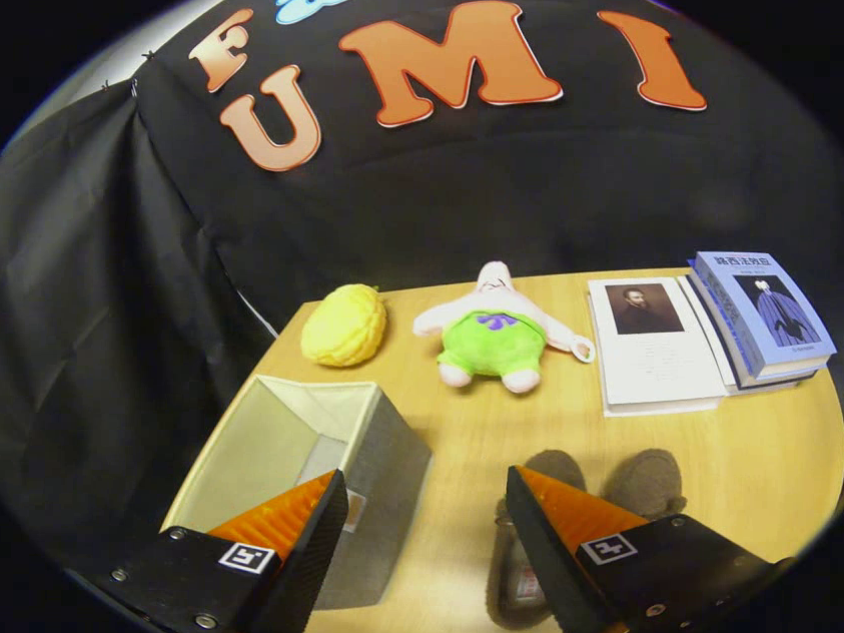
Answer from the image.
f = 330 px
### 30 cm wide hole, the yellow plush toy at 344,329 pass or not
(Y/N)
Y.

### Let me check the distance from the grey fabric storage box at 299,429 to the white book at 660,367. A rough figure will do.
About 49 cm.

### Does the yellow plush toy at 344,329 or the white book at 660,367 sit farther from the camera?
The yellow plush toy.

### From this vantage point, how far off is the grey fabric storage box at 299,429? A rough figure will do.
About 42 cm.

